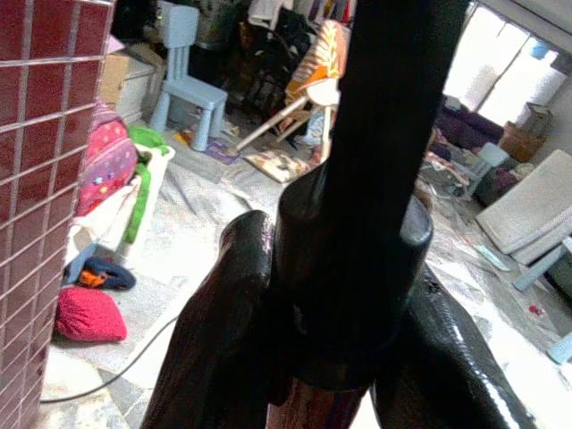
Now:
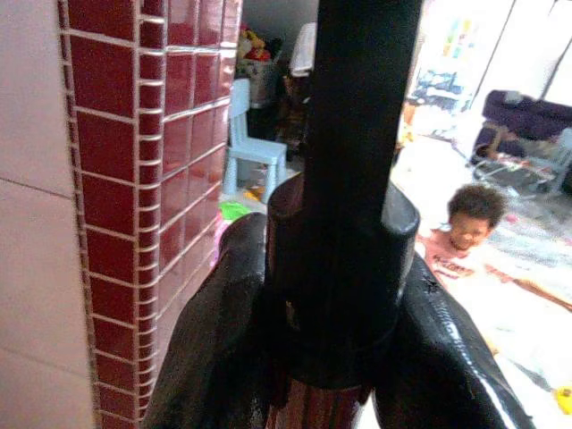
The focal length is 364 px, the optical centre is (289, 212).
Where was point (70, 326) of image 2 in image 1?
out of view
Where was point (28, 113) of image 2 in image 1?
out of view
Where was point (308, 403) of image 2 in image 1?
on the gripper
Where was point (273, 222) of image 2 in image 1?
on the gripper
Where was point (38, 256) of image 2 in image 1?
out of view
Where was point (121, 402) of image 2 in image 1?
out of view
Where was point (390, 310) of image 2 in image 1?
on the gripper
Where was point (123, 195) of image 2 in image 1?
out of view
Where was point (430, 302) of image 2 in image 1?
on the gripper
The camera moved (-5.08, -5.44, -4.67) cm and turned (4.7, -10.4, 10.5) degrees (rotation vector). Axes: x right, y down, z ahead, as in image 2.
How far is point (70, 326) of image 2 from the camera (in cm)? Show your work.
Same point in image 1: out of view, so can't triangulate
Depth ≈ 37.2 cm
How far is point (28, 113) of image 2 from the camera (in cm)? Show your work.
Same point in image 1: out of view, so can't triangulate
Depth ≈ 27.9 cm
